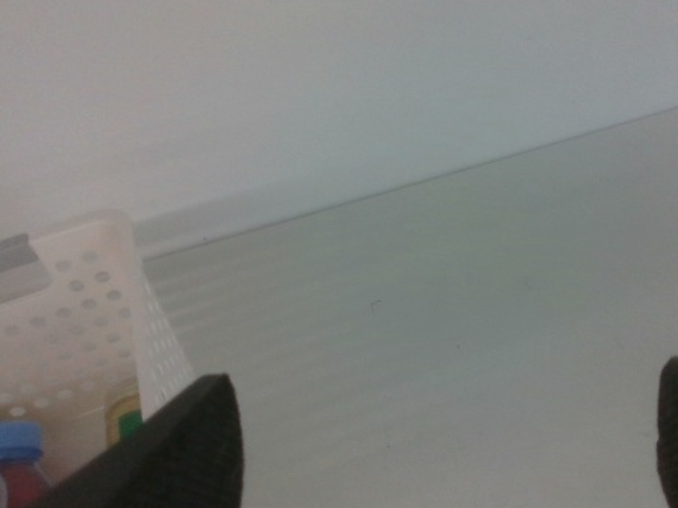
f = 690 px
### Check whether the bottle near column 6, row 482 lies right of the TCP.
No

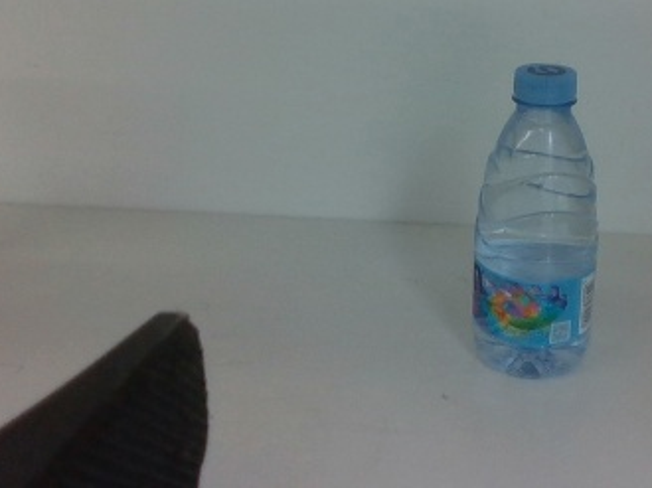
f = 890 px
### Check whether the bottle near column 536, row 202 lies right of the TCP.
Yes

